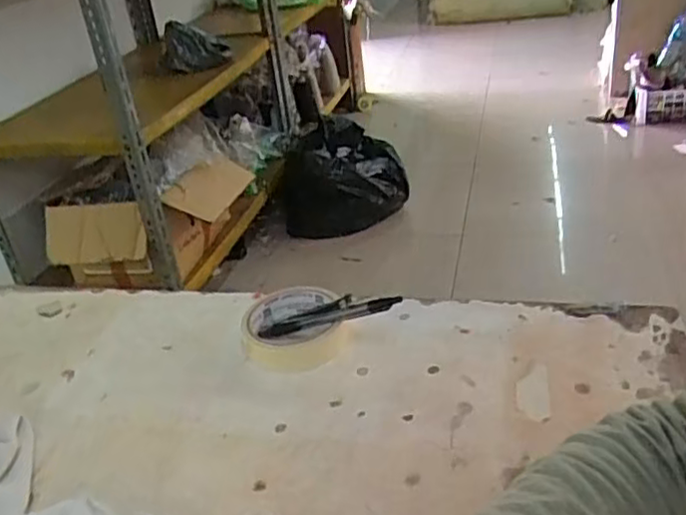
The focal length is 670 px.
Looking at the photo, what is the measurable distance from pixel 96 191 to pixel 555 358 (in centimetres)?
144.8

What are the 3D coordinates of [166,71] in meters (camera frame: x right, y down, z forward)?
(-0.568, -0.597, 2.146)

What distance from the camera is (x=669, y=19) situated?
239.9 centimetres

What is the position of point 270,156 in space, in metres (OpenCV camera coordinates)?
(-0.239, -0.335, 2.216)

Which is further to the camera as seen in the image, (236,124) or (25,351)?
(236,124)

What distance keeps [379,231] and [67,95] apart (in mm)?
1006

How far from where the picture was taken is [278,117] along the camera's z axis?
2.38m

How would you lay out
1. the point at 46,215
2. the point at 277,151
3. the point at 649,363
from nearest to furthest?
the point at 649,363
the point at 46,215
the point at 277,151

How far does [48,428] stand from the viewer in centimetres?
51.9

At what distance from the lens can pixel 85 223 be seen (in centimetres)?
162.3

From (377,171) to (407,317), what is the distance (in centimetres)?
168.3

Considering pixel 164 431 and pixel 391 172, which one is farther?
pixel 391 172

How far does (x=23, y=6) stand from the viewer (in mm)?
1429

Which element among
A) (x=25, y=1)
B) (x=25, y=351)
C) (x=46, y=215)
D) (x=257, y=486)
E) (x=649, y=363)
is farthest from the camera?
(x=46, y=215)

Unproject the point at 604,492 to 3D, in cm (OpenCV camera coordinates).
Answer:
(11.6, 10.4, 29.6)

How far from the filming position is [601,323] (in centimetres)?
54.4

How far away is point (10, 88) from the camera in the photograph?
1.64 meters

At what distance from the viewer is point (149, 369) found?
1.879 ft

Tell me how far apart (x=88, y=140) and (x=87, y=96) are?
0.374 ft

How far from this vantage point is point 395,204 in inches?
87.87

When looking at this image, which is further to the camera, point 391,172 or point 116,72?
point 391,172

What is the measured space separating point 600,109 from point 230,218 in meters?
1.58

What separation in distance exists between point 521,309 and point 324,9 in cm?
235.6
